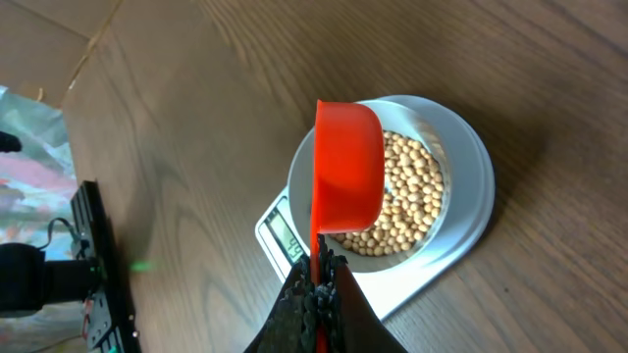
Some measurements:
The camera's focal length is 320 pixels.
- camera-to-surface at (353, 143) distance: 12 centimetres
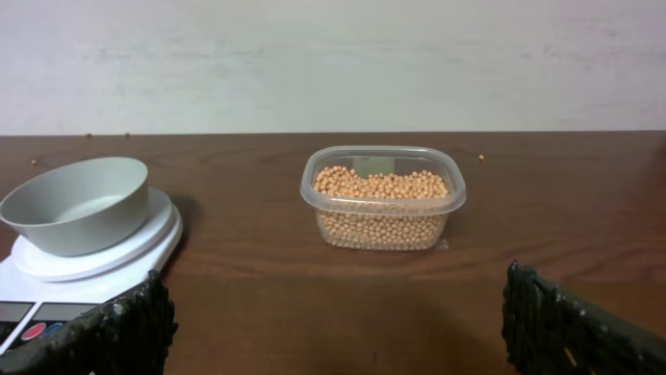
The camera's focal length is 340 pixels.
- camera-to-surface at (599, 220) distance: 39 centimetres
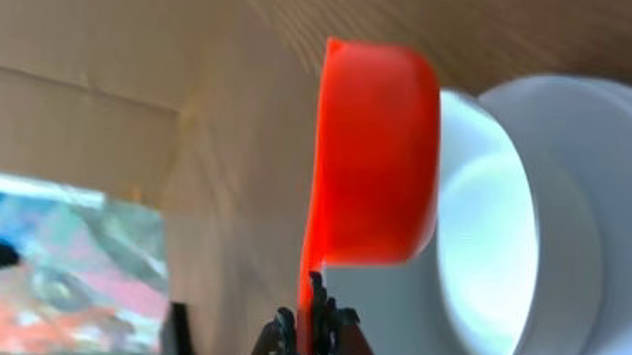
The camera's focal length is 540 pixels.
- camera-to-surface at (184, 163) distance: 92 centimetres
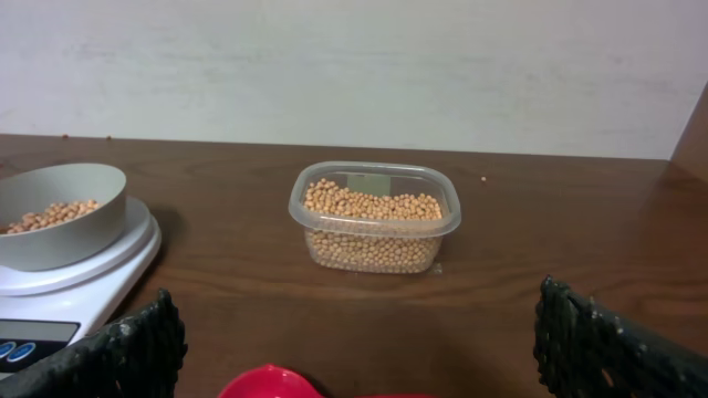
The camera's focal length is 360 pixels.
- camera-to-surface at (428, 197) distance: 39 centimetres
